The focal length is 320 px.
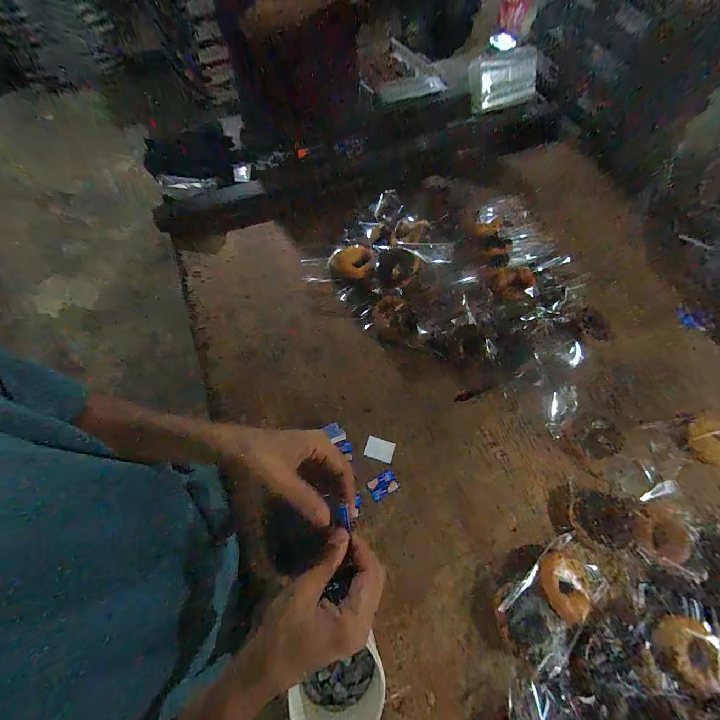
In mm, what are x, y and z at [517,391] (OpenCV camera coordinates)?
(308, 62, 620)

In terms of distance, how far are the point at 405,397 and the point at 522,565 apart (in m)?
0.331

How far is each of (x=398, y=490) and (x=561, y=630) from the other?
287 millimetres

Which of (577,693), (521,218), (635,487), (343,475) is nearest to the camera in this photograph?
(343,475)

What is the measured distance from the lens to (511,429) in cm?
60.3

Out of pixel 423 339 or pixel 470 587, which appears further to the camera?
pixel 423 339

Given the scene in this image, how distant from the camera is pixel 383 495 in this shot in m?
0.552

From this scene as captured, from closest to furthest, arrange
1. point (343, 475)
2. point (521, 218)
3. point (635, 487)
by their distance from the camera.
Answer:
point (343, 475) → point (635, 487) → point (521, 218)

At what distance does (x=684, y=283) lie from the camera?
0.728 metres

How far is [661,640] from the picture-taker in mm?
451

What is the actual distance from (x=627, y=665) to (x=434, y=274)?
26.04 inches

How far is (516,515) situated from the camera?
543 millimetres

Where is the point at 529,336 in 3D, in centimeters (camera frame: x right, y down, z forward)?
(34.6, -4.9, 64.5)

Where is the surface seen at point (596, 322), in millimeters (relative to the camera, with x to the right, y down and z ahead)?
(505, -80, 675)

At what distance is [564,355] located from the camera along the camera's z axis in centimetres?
63.5

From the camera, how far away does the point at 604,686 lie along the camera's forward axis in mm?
423

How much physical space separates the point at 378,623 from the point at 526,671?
20.8 cm

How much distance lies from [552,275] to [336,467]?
0.650m

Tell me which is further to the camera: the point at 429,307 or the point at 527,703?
the point at 429,307

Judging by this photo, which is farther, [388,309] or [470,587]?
[388,309]

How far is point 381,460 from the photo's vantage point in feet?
1.884

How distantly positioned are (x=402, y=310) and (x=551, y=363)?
0.315 meters

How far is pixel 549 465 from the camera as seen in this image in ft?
1.897
